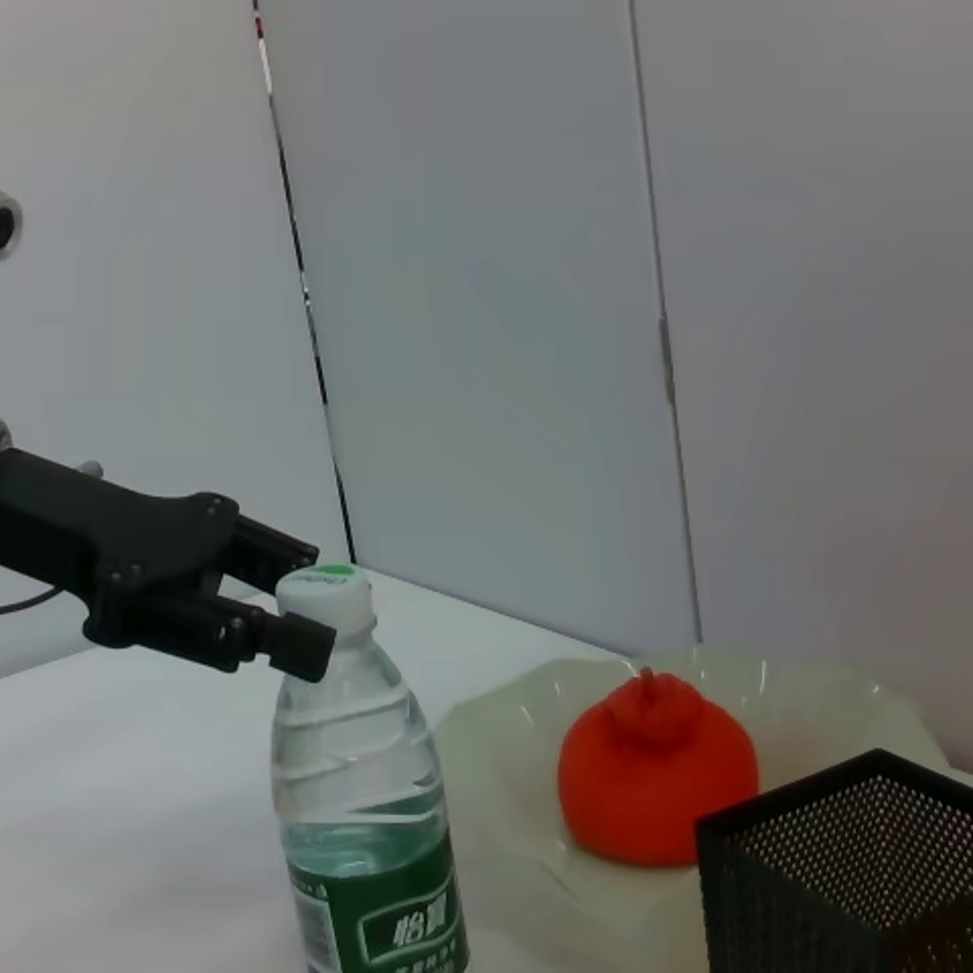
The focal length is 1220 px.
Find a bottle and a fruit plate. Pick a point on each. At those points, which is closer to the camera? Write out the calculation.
Bottle: at (353, 765), depth ≈ 42.0 cm
Fruit plate: at (588, 913), depth ≈ 51.0 cm
Comparison: 42.0 < 51.0
Closer to the camera: bottle
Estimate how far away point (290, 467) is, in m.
1.04
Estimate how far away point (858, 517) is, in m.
0.60
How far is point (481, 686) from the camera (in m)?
0.77
